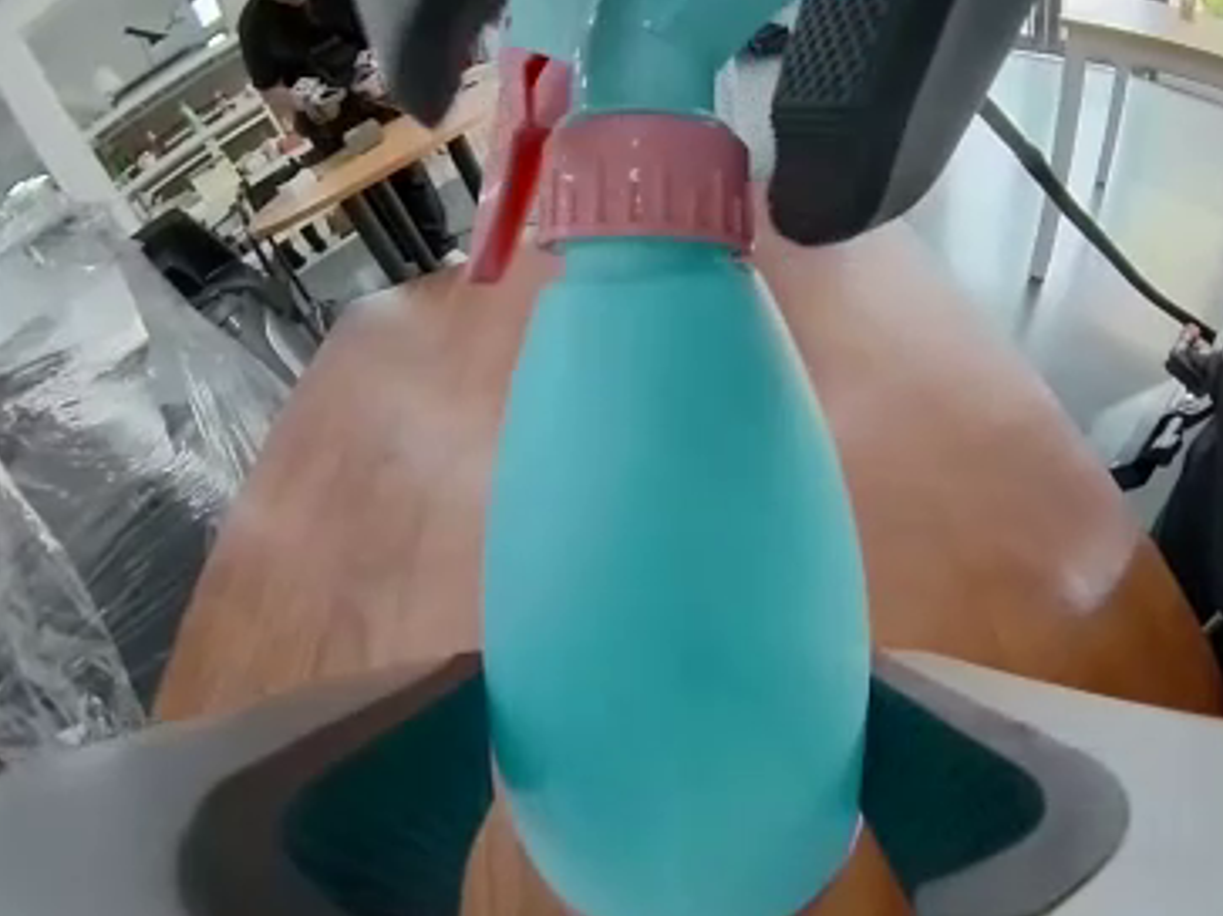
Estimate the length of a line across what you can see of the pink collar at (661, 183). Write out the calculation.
Actual size ≈ 2.8 cm
Opposite edges: (536, 179), (752, 187)
Size in pixels = √((752 − 536)² + (187 − 179)²) = 216 px
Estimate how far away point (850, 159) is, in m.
0.065
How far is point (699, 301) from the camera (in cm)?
6.1
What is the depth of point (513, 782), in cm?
7.1
